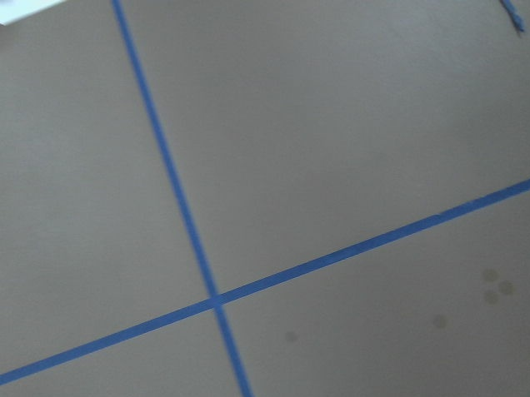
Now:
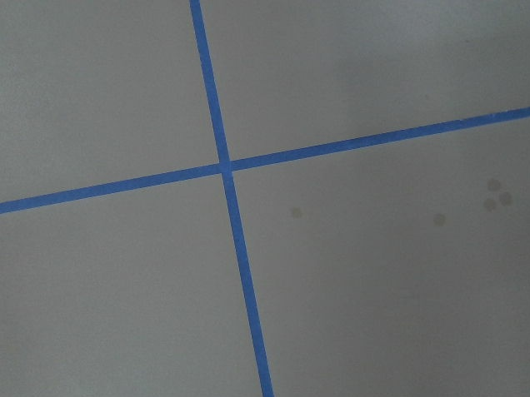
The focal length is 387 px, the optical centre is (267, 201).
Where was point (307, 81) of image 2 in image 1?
[281, 204]
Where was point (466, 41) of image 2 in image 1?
[427, 137]
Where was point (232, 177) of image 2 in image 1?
[224, 310]
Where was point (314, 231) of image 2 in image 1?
[313, 353]
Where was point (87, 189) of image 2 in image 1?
[93, 343]
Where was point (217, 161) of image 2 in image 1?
[207, 297]
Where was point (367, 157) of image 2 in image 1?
[353, 268]
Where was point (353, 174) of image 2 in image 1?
[342, 287]
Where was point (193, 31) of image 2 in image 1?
[171, 179]
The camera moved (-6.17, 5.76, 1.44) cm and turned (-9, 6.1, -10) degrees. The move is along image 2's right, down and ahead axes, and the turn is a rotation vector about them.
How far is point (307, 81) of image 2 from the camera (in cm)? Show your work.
In image 1: (281, 204)
Lens distortion: small
Corrected for the turn = (281, 204) rotated by (9, -6.1, 10) degrees = (244, 142)
Shift in x = 244 - 307 = -63 px
Pixels from centre = 244 - 267 = -23 px
Depth = (focal length · move right - pixels from centre · move ahead) / shift = (387 · (-6.17) - (-23) · 1.44) / (-63) = (-2387.79 - (-33.12)) / (-63) = -2354.67 / (-63) = 37.4 cm
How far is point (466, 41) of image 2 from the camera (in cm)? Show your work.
In image 1: (427, 137)
Lens distortion: small
Corrected for the turn = (427, 137) rotated by (9, -6.1, 10) degrees = (399, 102)
Shift in x = 399 - 466 = -67 px
Pixels from centre = 399 - 267 = 132 px
Depth = (focal length · move right - pixels from centre · move ahead) / shift = (387 · (-6.17) - 132 · 1.44) / (-67) = (-2387.79 - 190.08) / (-67) = -2577.87 / (-67) = 38.5 cm
